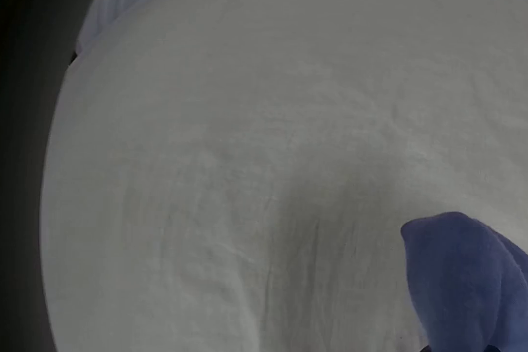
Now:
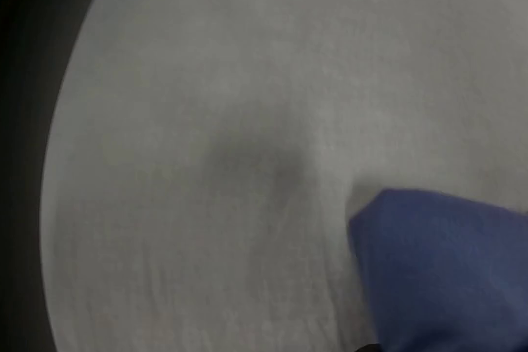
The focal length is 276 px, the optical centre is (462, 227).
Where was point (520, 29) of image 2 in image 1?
out of view
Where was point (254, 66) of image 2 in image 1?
out of view
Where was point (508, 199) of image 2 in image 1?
out of view
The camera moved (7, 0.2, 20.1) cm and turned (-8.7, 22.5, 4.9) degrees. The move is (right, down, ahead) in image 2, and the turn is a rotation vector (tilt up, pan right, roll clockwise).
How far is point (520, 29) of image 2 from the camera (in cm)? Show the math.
Same point in image 1: out of view, so can't triangulate
Depth by eye ≈ 33.1 cm
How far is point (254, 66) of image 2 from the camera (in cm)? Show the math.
Same point in image 1: out of view, so can't triangulate
Depth by eye ≈ 9.6 cm
